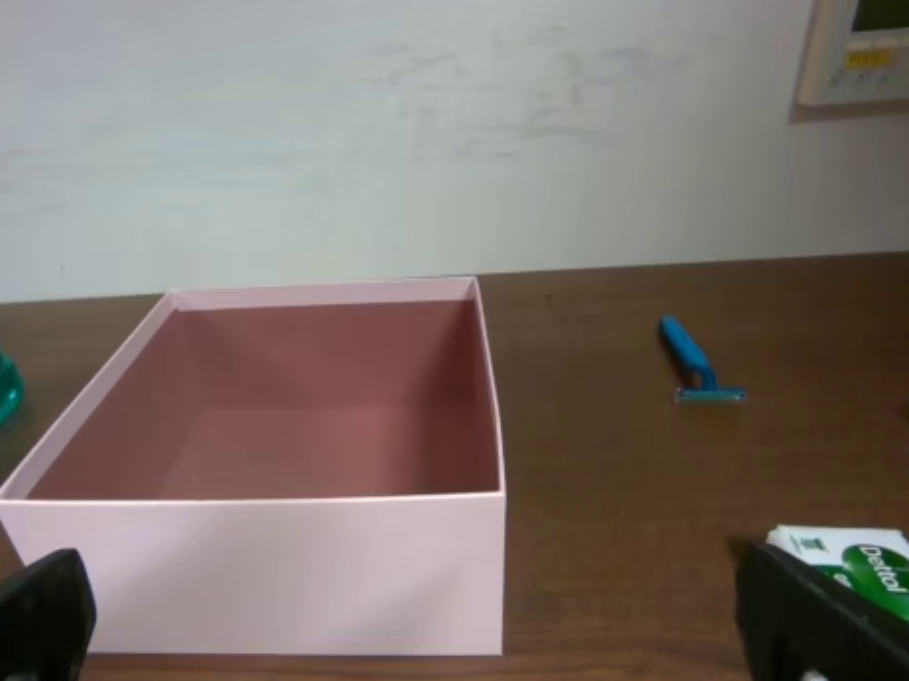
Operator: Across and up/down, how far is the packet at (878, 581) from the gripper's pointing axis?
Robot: 19.2cm to the right, 11.8cm down
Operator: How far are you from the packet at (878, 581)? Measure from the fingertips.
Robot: 25.6cm
